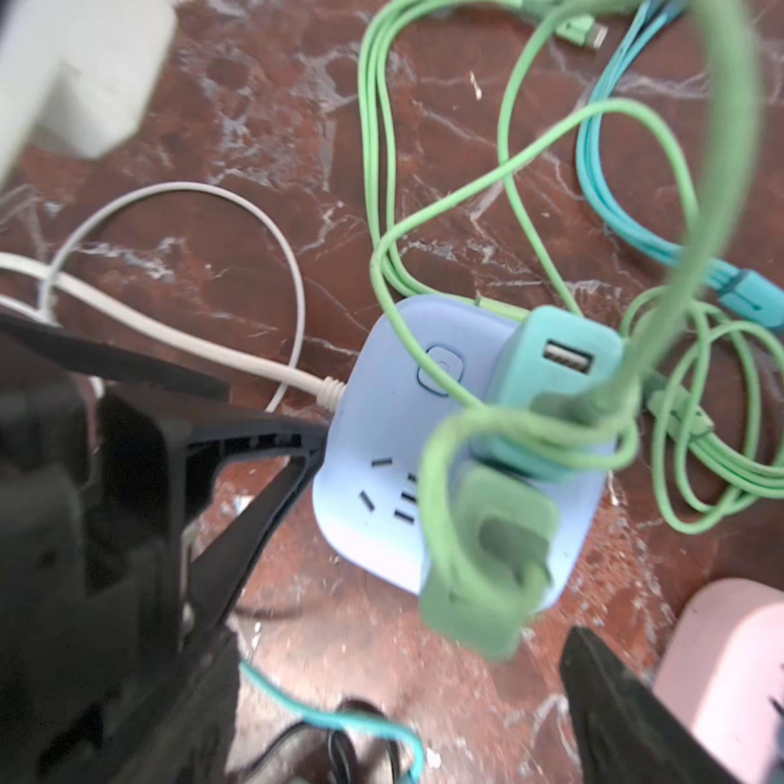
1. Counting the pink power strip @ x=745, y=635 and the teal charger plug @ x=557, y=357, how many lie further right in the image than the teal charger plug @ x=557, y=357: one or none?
one
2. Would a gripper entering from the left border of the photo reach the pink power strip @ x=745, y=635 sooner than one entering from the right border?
no
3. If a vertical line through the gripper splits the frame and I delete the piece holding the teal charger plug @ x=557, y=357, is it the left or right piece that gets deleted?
right
